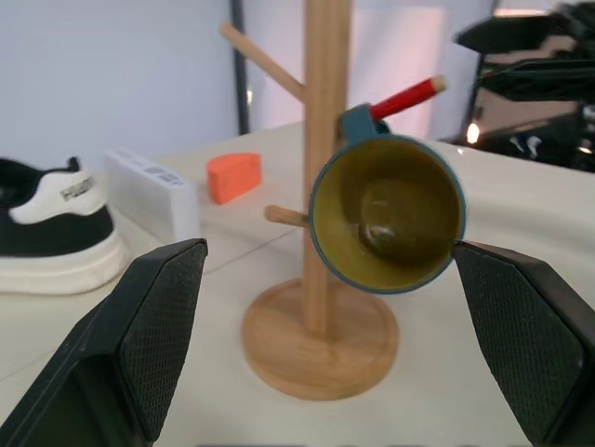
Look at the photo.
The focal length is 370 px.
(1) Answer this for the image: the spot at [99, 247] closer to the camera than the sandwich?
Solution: Not in frame.
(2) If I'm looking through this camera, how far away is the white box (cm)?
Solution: Roughly 39.6cm.
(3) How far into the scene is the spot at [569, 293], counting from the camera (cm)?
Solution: Roughly 6.8cm.
